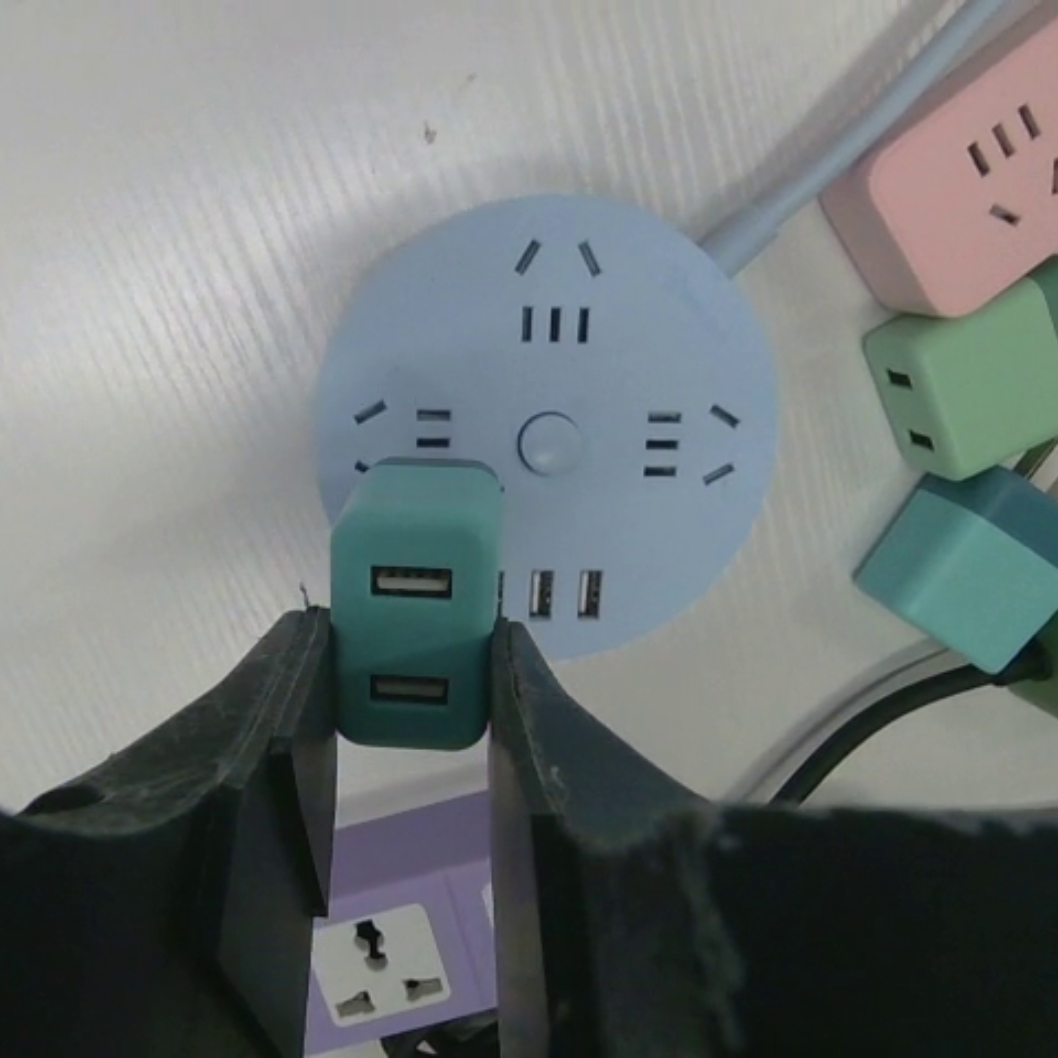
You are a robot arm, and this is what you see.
The estimated depth of the teal block-shaped charger plug @ (x=979, y=560) from the camera is 21.7 cm.
A grasp on the teal block-shaped charger plug @ (x=979, y=560) requires a jaw opening of about 4.6 cm.
